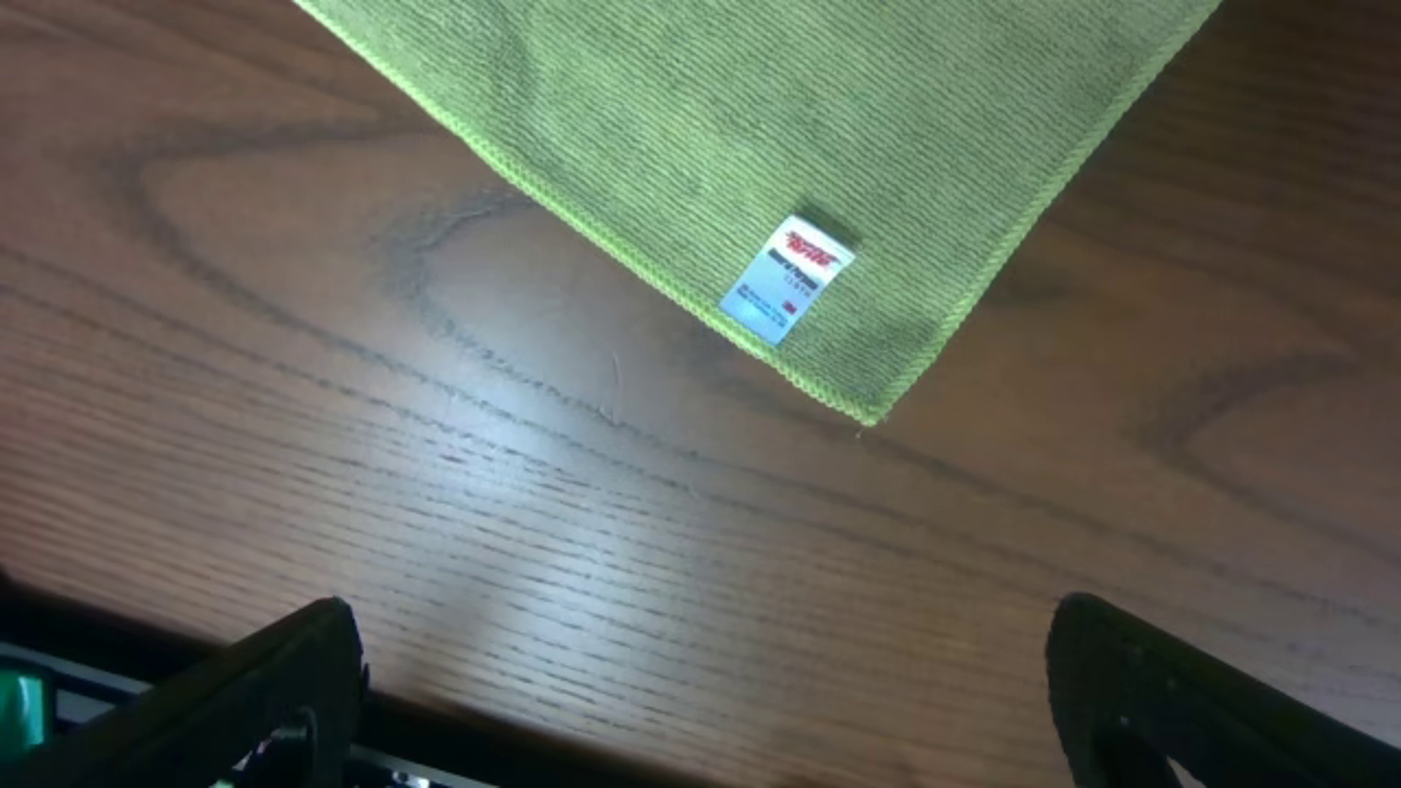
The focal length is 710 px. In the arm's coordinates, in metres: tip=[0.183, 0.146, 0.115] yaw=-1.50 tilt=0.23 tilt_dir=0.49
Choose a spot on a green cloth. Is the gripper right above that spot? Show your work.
Green cloth: pixel (688, 119)
Going straight down, the gripper lands at: (736, 414)
Gap right in the image ≈ -0.014 m
Gap up in the image ≈ 0.086 m
Image right, in the arm's axes = (cos(yaw), sin(yaw)) = (cos(-1.50), sin(-1.50)) = (0.071, -0.997)
Image up, in the arm's axes = (-sin(yaw), cos(yaw)) = (0.997, 0.071)
Move = gap right × image right + gap up × image up = -0.014 × (0.071, -0.997) + 0.086 × (0.997, 0.071) = (0.085, 0.020) m
Goal = tip + move = (0.183, 0.146) + (0.085, 0.020) = (0.268, 0.166) m
Distance to move = √(0.085² + 0.020²) = 0.087 m
Lined up (within 0.02 m)? 0.087 ≥ 0.02, so no
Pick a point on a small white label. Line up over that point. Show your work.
Small white label: pixel (800, 261)
Going straight down, the gripper lands at: (736, 414)
Gap right in the image ≈ 0.018 m
Gap up in the image ≈ 0.047 m
Image right, in the arm's axes = (cos(yaw), sin(yaw)) = (cos(-1.50), sin(-1.50)) = (0.071, -0.997)
Image up, in the arm's axes = (-sin(yaw), cos(yaw)) = (0.997, 0.071)
Move = gap right × image right + gap up × image up = 0.018 × (0.071, -0.997) + 0.047 × (0.997, 0.071) = (0.048, -0.015) m
Goal = tip + move = (0.183, 0.146) + (0.048, -0.015) = (0.231, 0.131) m
Distance to move = √(0.048² + (-0.015)²) = 0.050 m
Lined up before the move (within 0.02 m)? 0.050 ≥ 0.02, so no
